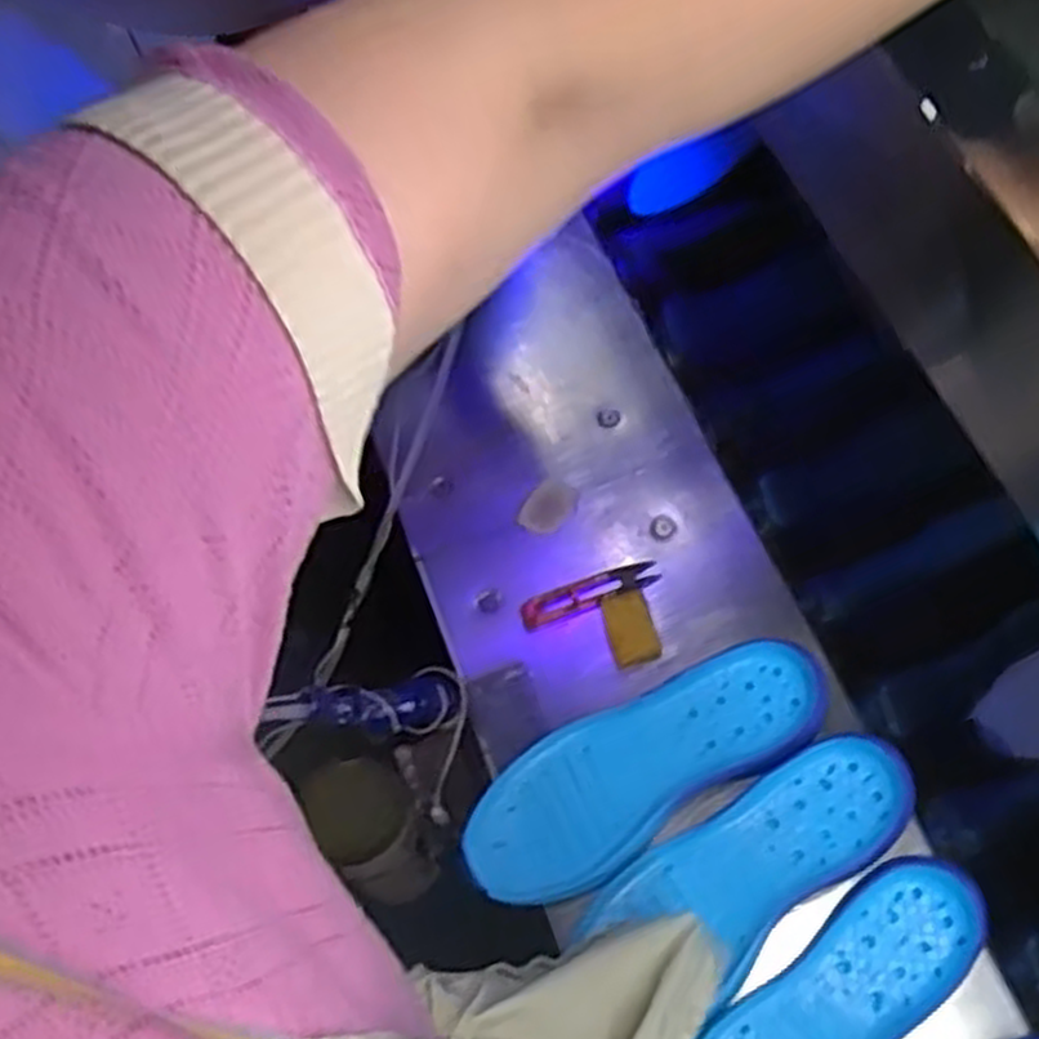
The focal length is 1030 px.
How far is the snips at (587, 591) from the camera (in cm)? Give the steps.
Edges: (520, 615), (652, 566)
Physical span: about 10.0 cm
Span in the image = sqrt((652 - 520)^2 + (615 - 566)^2) = 141 px
Distance from the camera = focal length * physical span / span in the image = 1030 * 10.0 / 141 = 73.0 cm
